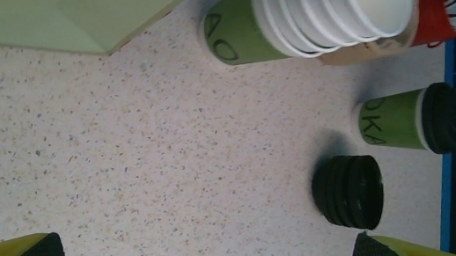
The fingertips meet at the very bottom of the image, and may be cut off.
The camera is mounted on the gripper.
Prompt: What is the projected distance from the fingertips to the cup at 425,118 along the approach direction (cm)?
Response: 30.0 centimetres.

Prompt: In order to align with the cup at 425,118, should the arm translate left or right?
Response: Right.

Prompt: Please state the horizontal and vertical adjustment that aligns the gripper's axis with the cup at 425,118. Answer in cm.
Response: 25.7 centimetres right, 10.2 centimetres down.

